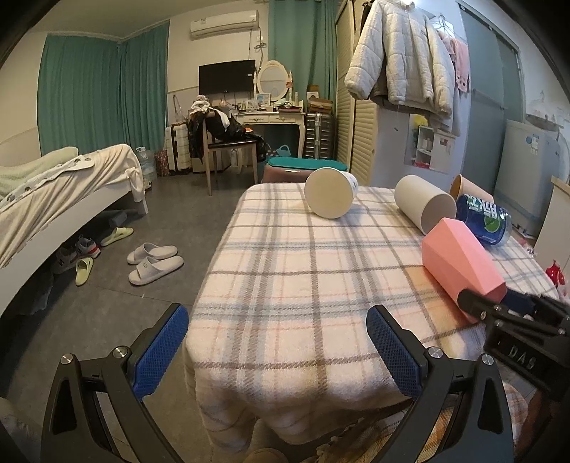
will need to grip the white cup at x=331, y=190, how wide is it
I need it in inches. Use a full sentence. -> To fit around the white cup at x=331, y=190, the fingers should spread 2.8 inches.
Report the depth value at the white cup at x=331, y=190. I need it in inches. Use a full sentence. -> The camera is separated from the white cup at x=331, y=190 by 11.2 inches.
